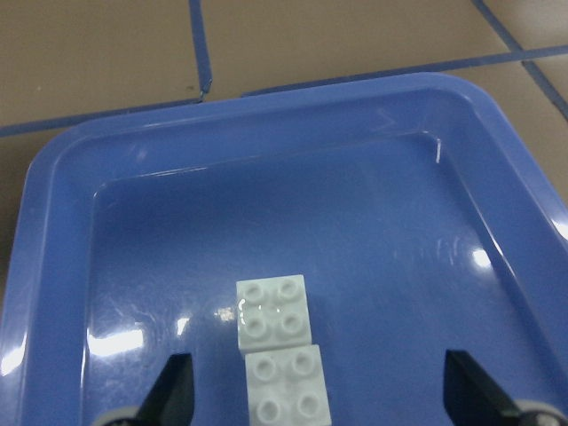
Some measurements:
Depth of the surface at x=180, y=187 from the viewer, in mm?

248 millimetres.

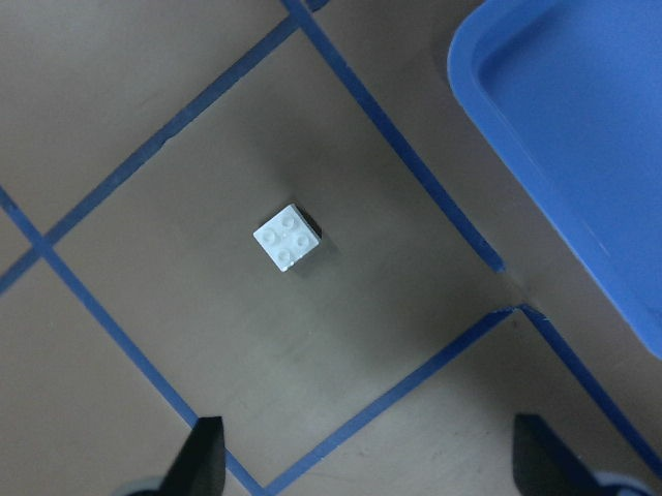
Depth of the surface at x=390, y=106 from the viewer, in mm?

288 millimetres.

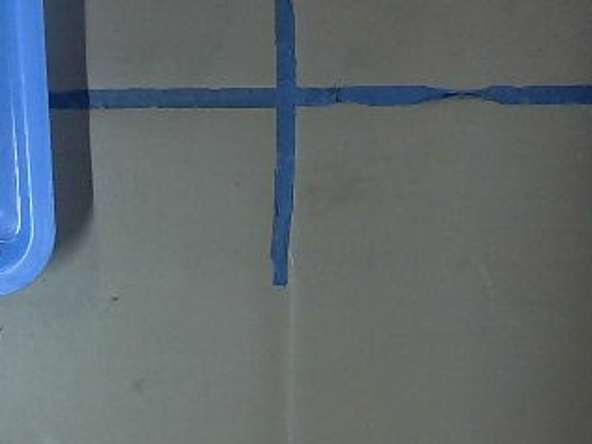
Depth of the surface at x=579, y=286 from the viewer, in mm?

485 millimetres.

